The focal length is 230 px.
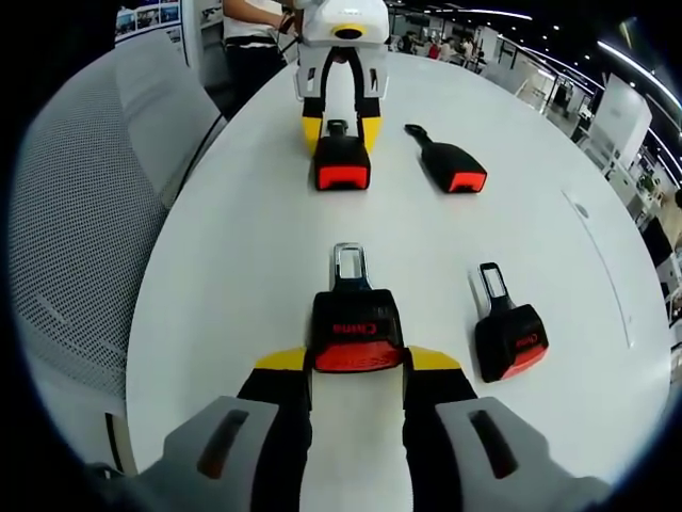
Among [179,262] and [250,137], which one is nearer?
[179,262]

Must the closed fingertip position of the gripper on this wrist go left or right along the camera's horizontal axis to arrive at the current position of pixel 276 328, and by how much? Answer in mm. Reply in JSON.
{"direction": "left", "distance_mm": 49}

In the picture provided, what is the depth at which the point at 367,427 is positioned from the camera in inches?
4.05

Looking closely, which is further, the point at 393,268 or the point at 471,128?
the point at 471,128

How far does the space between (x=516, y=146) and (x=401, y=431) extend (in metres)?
0.49

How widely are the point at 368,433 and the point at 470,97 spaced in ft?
2.51

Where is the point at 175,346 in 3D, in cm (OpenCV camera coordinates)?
(-12.5, 6.6, 11.9)

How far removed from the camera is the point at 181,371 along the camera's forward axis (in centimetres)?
11.0

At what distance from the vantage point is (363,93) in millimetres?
193

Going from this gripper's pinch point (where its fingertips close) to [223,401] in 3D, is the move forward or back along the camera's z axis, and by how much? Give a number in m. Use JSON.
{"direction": "back", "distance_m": 0.068}

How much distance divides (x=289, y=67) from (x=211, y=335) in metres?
0.94

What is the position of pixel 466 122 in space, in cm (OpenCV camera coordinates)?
(23.5, -26.2, 34.3)

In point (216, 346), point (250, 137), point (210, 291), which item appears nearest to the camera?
point (216, 346)

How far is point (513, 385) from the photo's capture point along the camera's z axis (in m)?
0.11

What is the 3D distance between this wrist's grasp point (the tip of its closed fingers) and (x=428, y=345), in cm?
5.0

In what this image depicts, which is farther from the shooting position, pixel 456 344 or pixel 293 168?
pixel 293 168

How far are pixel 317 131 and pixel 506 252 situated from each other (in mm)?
224

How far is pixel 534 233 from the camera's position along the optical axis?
19.4 centimetres

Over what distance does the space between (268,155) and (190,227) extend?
128mm

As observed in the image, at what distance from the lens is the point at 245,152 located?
252 mm

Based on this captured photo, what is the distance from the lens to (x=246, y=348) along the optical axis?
126mm

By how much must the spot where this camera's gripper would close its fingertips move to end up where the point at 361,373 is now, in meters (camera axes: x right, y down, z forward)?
(0.005, 0.009, -0.004)

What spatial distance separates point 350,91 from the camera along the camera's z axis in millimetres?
401

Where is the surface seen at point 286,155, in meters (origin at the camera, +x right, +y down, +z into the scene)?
(-0.072, -0.119, 0.244)

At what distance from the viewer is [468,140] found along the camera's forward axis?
29.5 centimetres

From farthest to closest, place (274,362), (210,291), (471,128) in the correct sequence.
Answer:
(471,128)
(210,291)
(274,362)

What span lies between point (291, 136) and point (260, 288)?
22.3 cm
